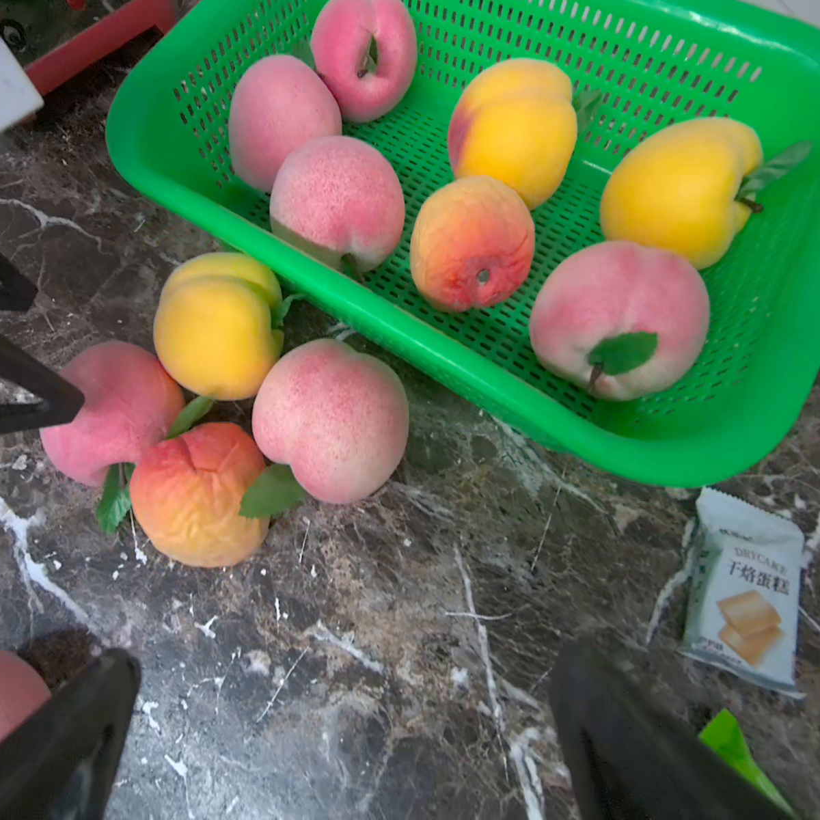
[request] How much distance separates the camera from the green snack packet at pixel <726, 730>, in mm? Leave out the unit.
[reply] 219
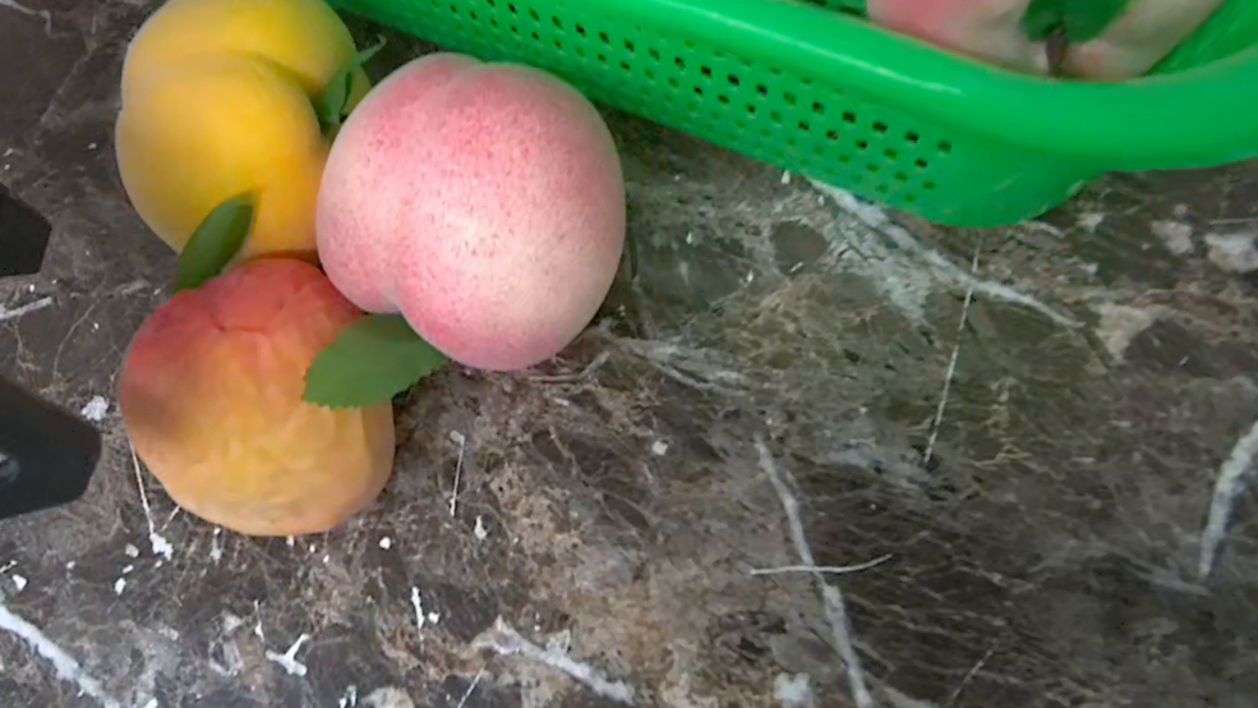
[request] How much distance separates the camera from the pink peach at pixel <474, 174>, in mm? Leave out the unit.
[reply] 200
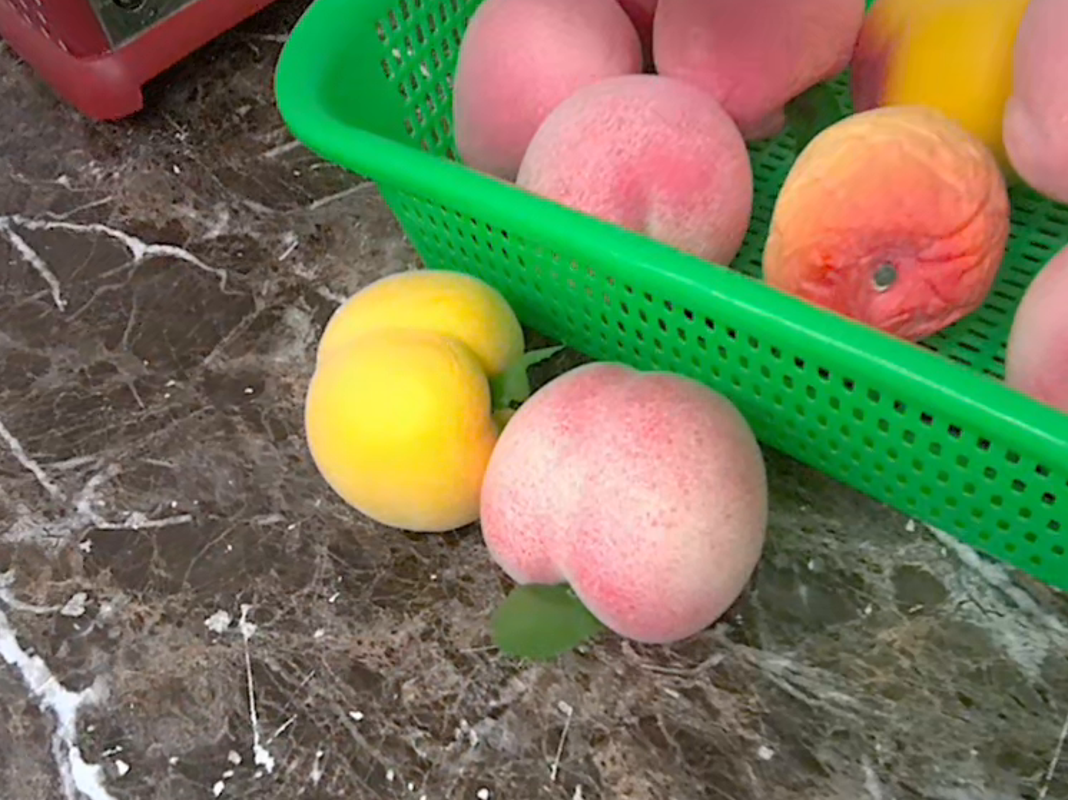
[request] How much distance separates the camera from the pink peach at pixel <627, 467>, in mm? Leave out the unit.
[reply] 259
